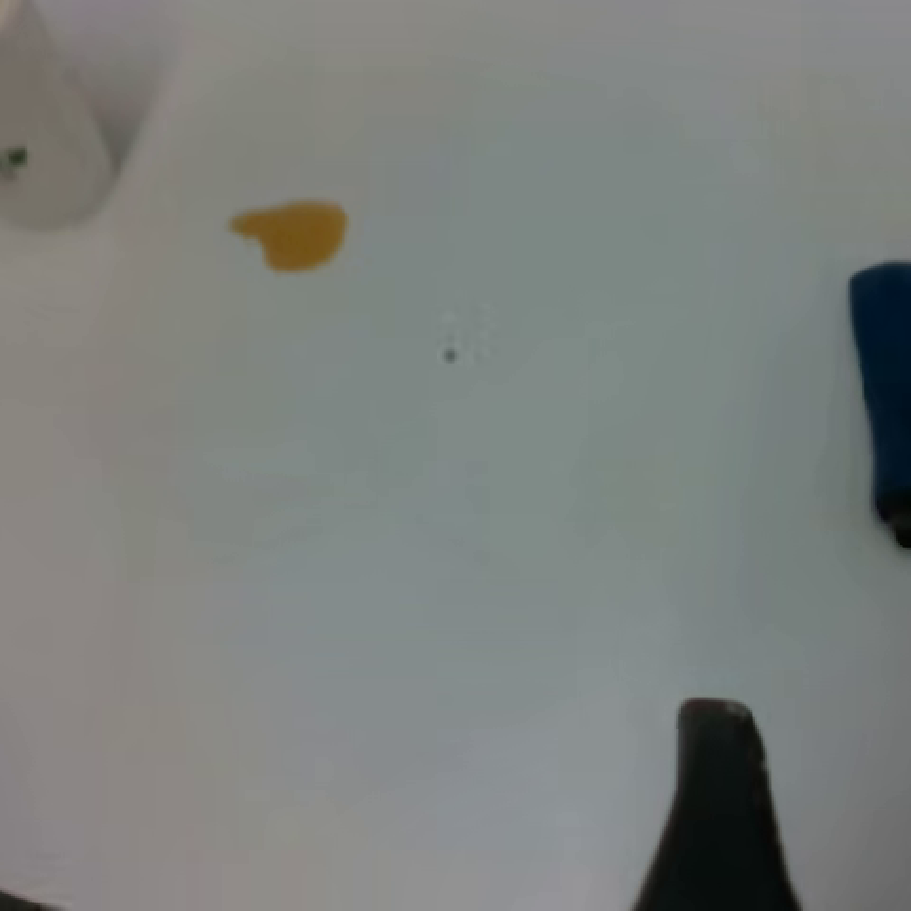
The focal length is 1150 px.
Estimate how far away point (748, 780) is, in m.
0.106
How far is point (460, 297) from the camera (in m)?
0.482
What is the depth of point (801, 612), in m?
0.420
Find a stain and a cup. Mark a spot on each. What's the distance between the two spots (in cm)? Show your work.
Stain: at (298, 236), depth ≈ 50.0 cm
Cup: at (29, 147), depth ≈ 46.1 cm
Offset in the image plane ≈ 10.1 cm
Depth offset = 50.0 − 46.1 = 3.9 cm
Straight-line distance = √(offset in the image plane² + depth offset²) = √(10.1² + 3.9²) = 10.8 cm
